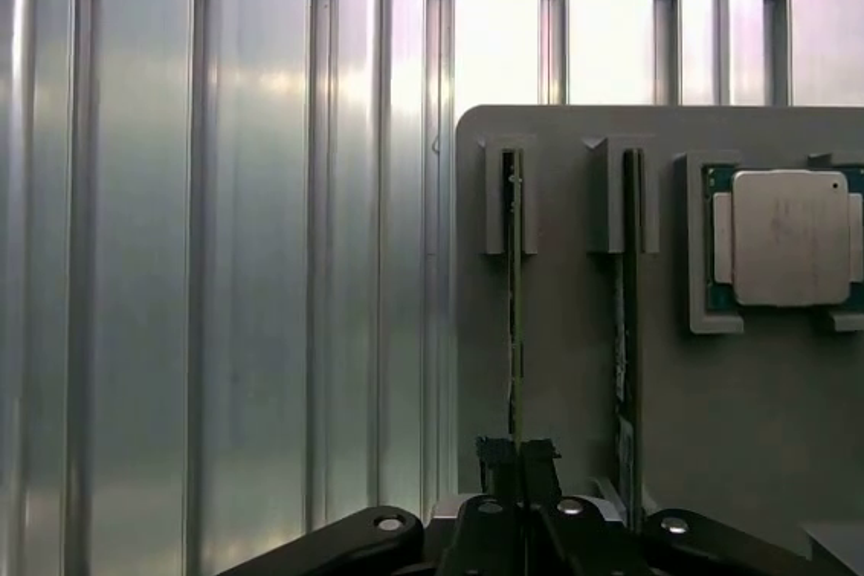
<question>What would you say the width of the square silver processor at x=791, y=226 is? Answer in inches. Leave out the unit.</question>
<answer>1.5</answer>
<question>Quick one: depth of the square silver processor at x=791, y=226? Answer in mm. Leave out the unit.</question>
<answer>188</answer>
